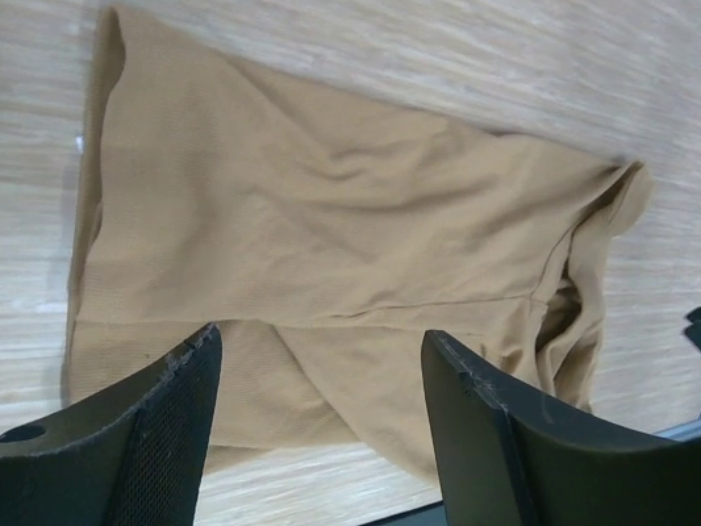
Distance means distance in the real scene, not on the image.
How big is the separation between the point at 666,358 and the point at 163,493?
638 mm

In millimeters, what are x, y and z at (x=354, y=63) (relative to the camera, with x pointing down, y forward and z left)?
(-104, 271, -2)

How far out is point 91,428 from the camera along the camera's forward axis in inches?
2.90

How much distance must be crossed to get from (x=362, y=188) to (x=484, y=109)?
0.10 meters

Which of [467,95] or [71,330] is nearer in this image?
[71,330]

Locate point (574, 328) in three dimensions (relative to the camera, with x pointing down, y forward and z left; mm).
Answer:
(54, 428, -184)

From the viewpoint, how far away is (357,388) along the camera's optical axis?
34.4 centimetres

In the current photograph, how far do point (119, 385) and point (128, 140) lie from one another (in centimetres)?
16.1

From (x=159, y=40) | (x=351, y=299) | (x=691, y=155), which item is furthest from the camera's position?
(x=691, y=155)

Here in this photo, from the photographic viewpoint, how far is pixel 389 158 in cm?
30.1

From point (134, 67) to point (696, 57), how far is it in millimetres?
450

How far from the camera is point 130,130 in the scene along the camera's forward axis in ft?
0.73

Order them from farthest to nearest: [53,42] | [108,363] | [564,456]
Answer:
1. [108,363]
2. [53,42]
3. [564,456]

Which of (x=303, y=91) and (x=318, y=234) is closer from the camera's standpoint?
(x=303, y=91)

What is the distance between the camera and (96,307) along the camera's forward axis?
0.778 ft

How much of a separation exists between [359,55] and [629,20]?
234 mm

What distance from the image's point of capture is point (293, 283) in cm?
29.3

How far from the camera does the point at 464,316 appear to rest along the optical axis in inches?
14.88

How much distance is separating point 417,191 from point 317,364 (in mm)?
124

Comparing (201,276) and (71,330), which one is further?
(201,276)

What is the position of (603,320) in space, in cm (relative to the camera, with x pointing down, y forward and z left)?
(5.0, 45.7, -22.2)

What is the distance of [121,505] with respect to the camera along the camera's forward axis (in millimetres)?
74

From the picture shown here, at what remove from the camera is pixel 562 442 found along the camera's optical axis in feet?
0.21
